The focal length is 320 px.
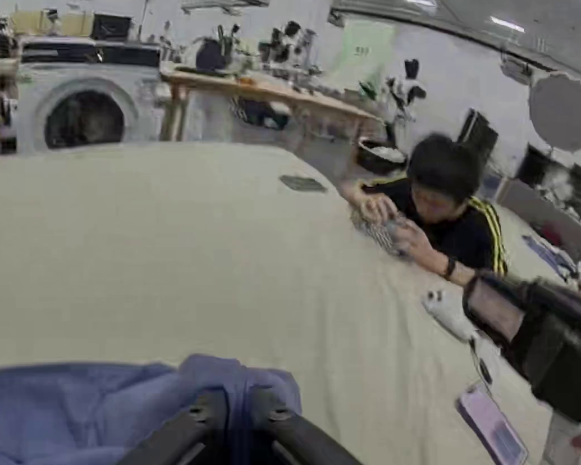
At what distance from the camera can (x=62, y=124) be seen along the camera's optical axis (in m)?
1.04

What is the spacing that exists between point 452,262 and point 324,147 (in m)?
3.99

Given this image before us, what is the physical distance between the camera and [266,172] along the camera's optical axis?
0.93 metres

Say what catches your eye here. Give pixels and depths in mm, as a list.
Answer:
- blue shirt (42, 461): 162 mm

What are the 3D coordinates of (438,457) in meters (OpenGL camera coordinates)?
(0.200, -0.273, -0.313)

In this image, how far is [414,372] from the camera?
1.413ft

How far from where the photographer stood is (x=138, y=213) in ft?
1.79

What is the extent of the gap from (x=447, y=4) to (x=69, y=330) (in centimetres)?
791.7

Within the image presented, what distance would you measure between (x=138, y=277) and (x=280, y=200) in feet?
1.45

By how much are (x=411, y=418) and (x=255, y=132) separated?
4.22m

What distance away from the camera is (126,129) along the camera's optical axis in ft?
4.04

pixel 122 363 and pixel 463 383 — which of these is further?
pixel 463 383

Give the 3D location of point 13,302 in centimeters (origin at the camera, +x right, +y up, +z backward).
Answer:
(-33.3, -8.4, -28.1)

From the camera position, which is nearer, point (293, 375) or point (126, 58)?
point (293, 375)

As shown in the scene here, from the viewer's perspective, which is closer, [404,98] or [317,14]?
[404,98]

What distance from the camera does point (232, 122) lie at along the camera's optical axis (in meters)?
4.46

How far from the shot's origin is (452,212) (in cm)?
84.0

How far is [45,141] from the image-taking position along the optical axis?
1.00 m
